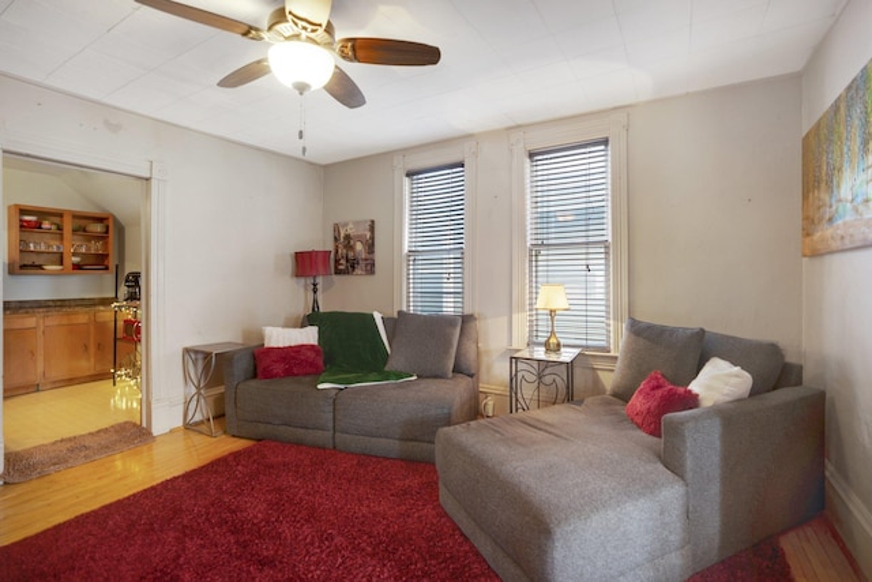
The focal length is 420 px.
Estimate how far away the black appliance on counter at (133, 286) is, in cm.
498.8
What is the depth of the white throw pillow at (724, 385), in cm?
194.2
